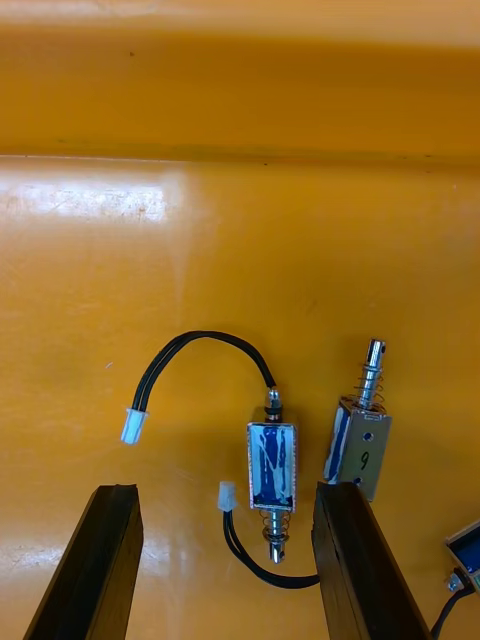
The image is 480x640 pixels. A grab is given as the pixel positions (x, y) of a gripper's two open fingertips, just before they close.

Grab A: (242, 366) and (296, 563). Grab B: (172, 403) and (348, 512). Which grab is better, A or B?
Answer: A

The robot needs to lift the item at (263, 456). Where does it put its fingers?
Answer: [[242, 359], [297, 569]]

